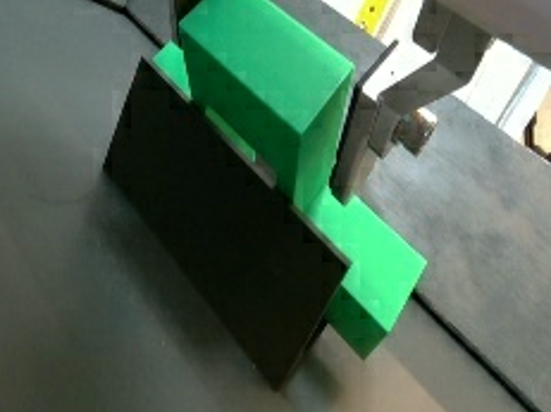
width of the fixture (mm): 49
